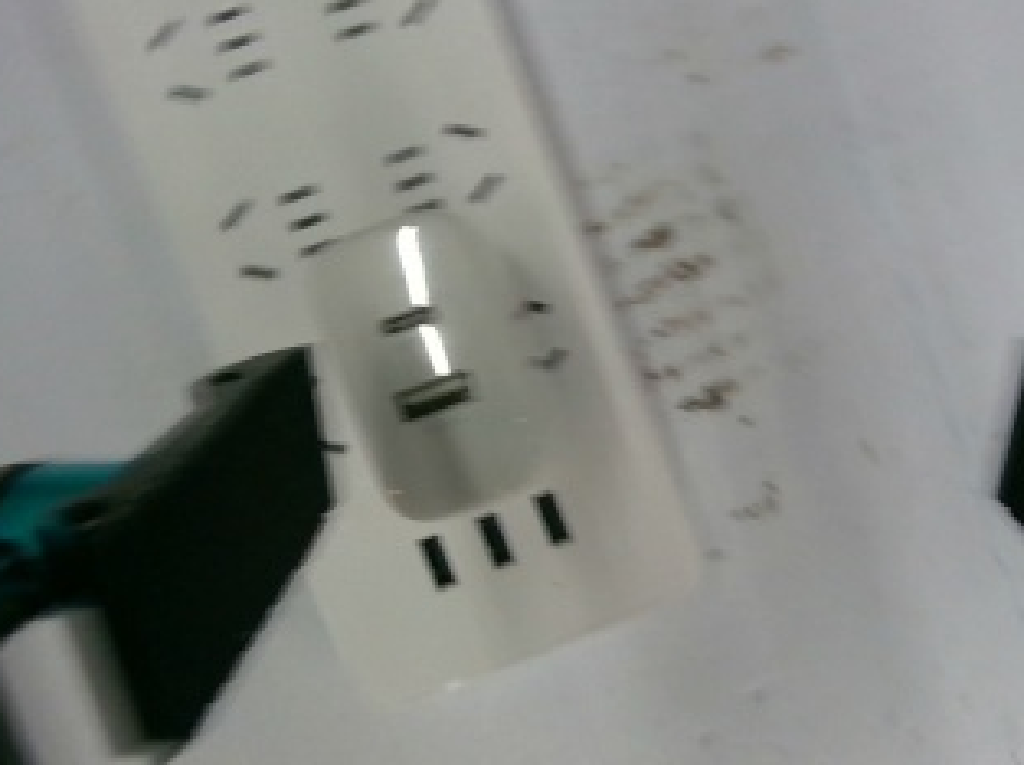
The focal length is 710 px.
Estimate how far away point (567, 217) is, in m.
0.16
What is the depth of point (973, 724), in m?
0.20
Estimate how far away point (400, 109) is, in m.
0.16
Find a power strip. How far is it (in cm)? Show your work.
Location: (318, 102)
Opposite edges: (218, 351), (571, 203)
Size in the image = sqrt((571 - 218)**2 + (351 - 203)**2) = 383 px
True size ~ 8.6 cm
Depth = focal length * true size / size in the image = 710 * 8.6 / 383 = 15.9 cm
